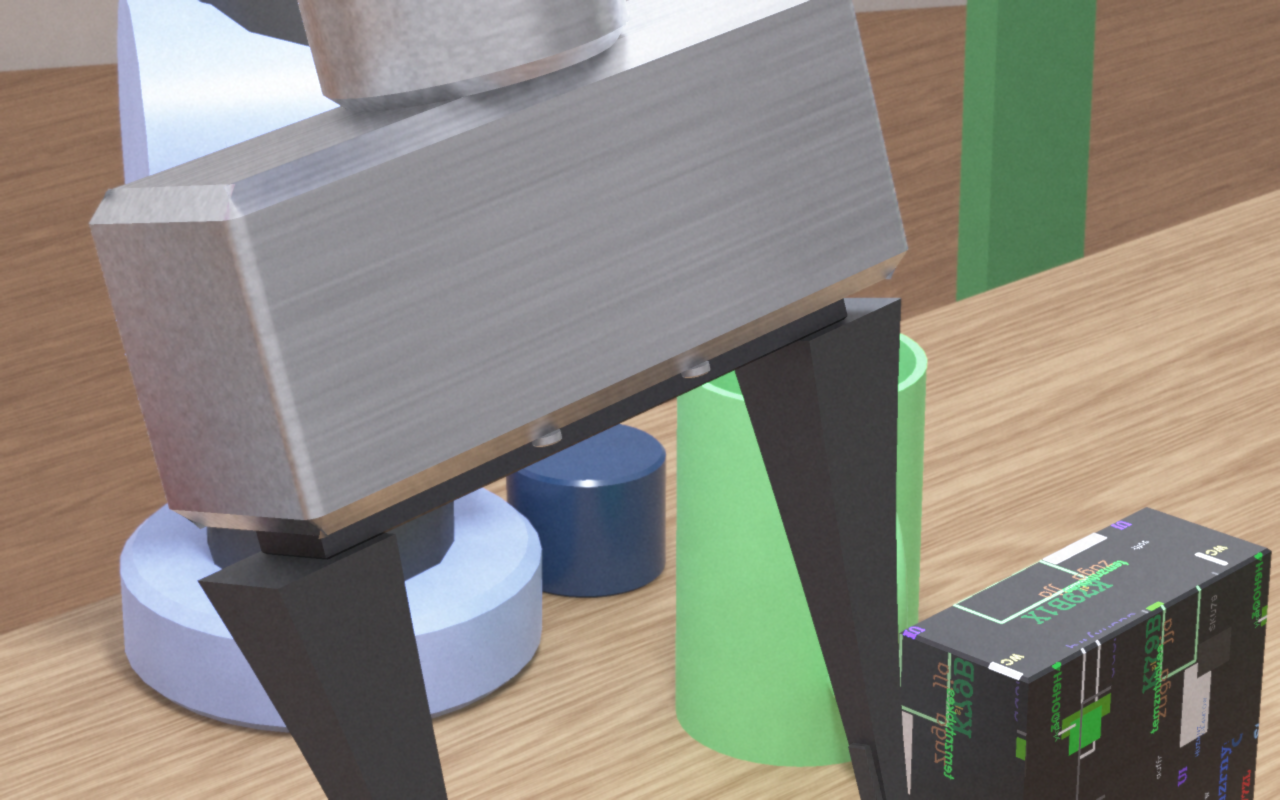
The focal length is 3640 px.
### Measure the spot at pixel (x=196, y=577) to the cylinder seen at (x=597, y=513), straight line. Answer in millimeters. Roughly is fine.
Approximately 134 millimeters.

### Which is farther from the spot the photo was taken from, the cylinder seen at (x=597, y=513) or the spot at pixel (x=746, y=164)?
The cylinder seen at (x=597, y=513).

### Camera-to-spot at pixel (x=1114, y=769) range (millimeters)? Roughly is fine.
Approximately 792 millimeters.

### How far does the camera sit from the spot at pixel (x=1143, y=12) (millimeters)? Roughly is fine.
Approximately 4318 millimeters.

